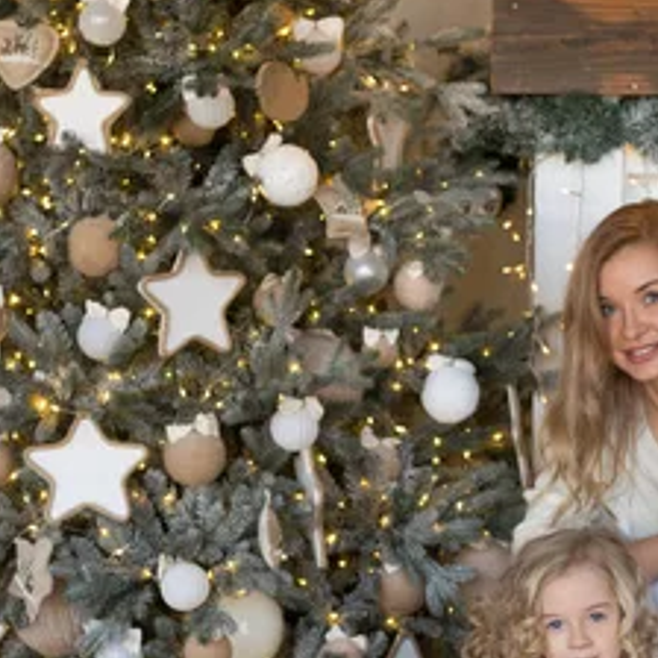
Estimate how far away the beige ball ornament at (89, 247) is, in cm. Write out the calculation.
Opposite edges: (93, 216), (93, 280)
True size ≈ 8.9 cm
Size in the image = 280 - 216 = 64 px
Focal length ≈ 2190 px
Distance = focal length * true size / size in the image = 2190 * 8.9 / 64 = 304.5 cm
